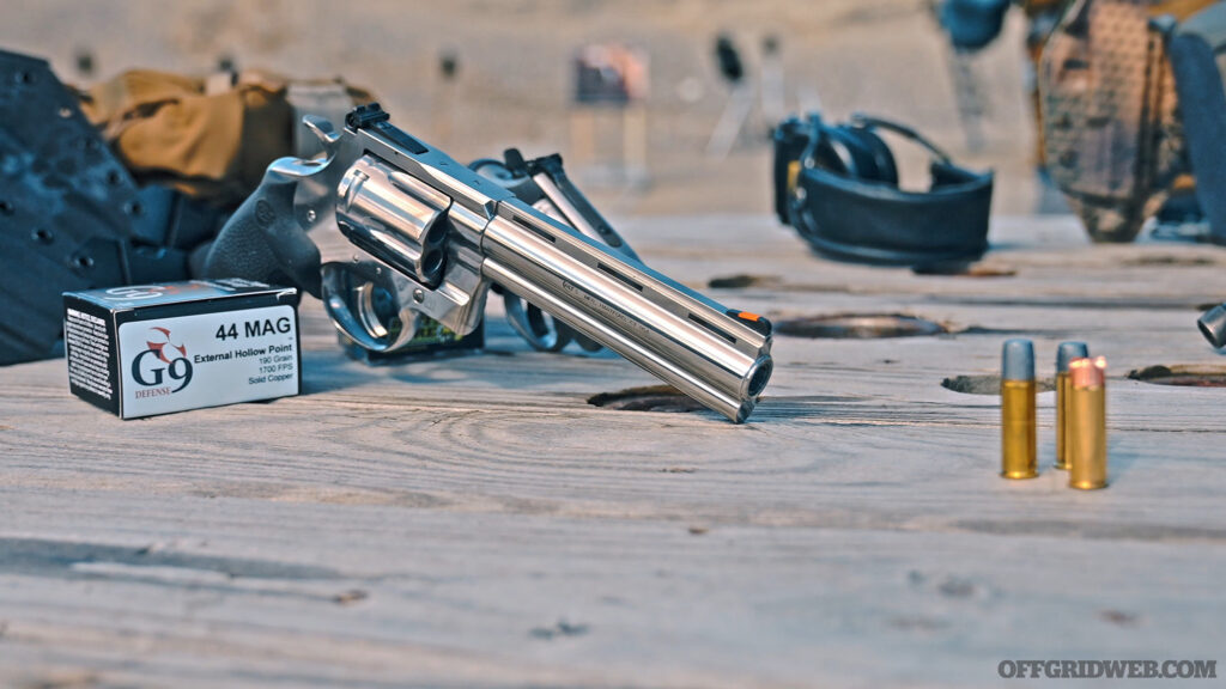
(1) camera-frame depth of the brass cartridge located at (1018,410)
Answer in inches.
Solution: Around 24.9 inches.
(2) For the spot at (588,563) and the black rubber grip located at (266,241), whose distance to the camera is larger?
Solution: The black rubber grip located at (266,241).
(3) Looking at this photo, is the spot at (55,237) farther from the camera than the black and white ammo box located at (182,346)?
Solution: Yes.
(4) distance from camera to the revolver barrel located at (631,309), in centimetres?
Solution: Around 71.7 centimetres.
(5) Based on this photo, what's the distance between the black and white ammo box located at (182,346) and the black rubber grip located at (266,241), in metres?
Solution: Around 0.082 metres.
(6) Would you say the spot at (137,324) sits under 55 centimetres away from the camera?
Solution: No.
